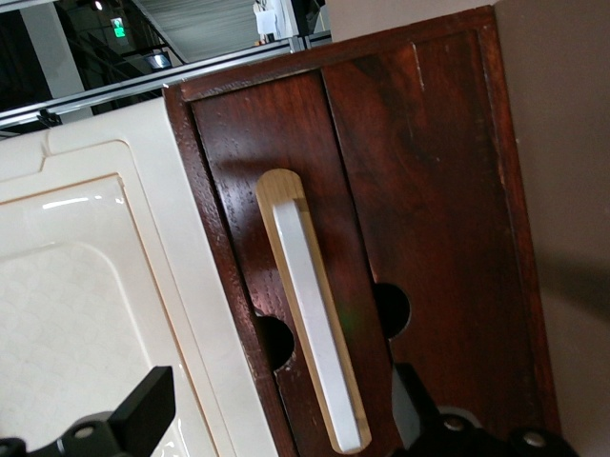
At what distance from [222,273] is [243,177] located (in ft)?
0.206

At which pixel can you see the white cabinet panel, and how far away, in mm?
(86,314), 237 mm

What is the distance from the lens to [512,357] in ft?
0.857

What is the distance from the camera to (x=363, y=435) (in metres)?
0.232

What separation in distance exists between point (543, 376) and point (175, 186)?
0.943 feet

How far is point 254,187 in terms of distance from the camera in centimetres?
22.6

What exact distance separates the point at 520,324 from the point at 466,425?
0.189 metres

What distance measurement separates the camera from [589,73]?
175 millimetres

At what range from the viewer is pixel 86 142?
8.51 inches

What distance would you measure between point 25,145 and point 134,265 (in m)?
0.093

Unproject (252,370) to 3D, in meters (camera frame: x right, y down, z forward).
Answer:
(-0.038, 0.093, 0.250)

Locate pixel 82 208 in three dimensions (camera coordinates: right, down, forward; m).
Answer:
(-0.137, -0.015, 0.223)

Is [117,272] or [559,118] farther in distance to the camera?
[117,272]

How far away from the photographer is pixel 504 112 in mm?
232

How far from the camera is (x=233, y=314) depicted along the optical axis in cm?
24.2

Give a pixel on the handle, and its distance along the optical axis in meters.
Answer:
(310, 314), 0.212 meters

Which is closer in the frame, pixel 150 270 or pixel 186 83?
pixel 186 83

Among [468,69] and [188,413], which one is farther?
[188,413]

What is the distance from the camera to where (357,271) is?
0.242 metres
